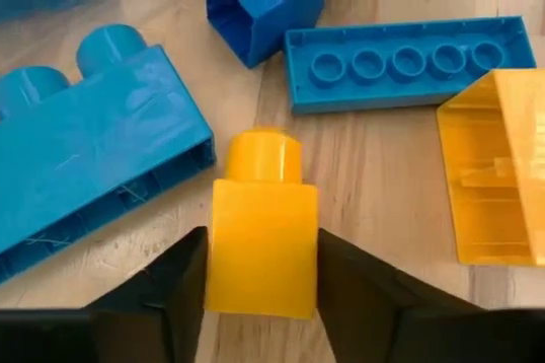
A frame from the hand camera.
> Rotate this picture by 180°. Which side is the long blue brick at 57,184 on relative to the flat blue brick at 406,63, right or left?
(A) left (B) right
B
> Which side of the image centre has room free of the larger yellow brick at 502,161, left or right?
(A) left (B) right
A
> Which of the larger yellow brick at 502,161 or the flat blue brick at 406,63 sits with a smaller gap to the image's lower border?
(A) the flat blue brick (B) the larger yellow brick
B
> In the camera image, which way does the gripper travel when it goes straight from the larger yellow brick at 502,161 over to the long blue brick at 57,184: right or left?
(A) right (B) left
B
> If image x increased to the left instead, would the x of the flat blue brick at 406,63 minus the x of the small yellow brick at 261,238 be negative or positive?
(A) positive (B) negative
B
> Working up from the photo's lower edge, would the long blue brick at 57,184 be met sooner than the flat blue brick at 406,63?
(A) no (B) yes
B
